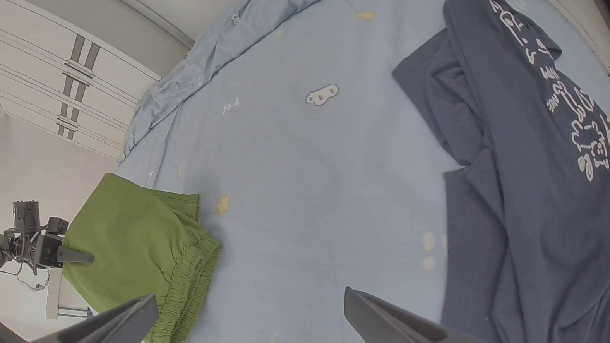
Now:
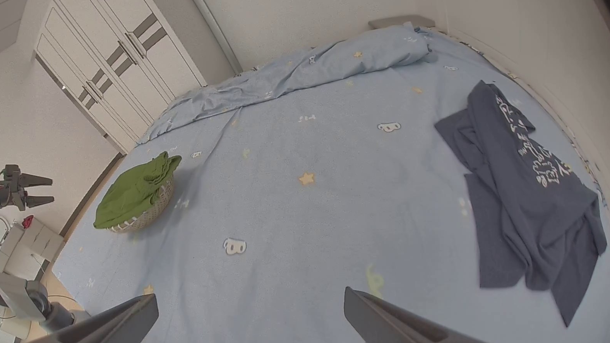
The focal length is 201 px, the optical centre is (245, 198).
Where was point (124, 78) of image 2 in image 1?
[86, 101]
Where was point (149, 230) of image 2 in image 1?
hidden
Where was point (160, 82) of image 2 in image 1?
[119, 92]
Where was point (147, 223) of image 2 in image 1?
hidden
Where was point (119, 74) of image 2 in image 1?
[80, 100]
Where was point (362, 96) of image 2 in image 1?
[293, 50]
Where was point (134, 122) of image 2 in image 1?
[115, 136]
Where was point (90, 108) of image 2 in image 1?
[73, 138]
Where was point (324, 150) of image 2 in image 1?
[241, 155]
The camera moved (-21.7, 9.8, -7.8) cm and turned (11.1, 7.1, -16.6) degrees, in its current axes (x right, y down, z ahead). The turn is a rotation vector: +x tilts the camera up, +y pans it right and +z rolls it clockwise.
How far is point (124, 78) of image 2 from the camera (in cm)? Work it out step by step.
Same point in image 1: (86, 101)
Lens distortion: too large to triangulate
Estimated depth ≈ 142.7 cm
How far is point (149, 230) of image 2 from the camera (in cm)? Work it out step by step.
Same point in image 1: hidden, so can't triangulate
Estimated depth ≈ 53.9 cm
